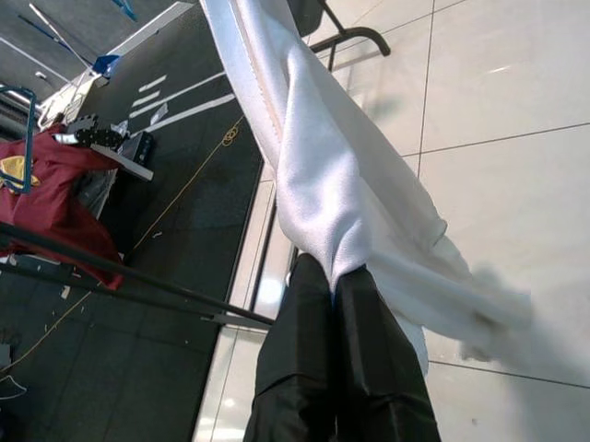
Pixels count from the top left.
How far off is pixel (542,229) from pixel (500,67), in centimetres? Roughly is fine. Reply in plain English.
The distance separating pixel (500,67) and pixel (542,229) is roughly 50 centimetres.
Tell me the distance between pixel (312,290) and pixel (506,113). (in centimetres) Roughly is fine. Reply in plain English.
The Euclidean distance from pixel (312,290) to pixel (506,113) measures 107 centimetres.
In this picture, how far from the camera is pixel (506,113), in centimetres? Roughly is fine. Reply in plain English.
Pixel (506,113) appears at a camera distance of 95 centimetres.
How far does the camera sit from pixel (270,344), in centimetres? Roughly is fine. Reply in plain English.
Pixel (270,344) sits 7 centimetres from the camera.
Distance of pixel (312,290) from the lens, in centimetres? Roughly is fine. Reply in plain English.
Judging by eye, pixel (312,290) is 8 centimetres from the camera.
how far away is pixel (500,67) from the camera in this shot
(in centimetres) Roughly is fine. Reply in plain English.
Looking through the camera, pixel (500,67) is about 102 centimetres away.
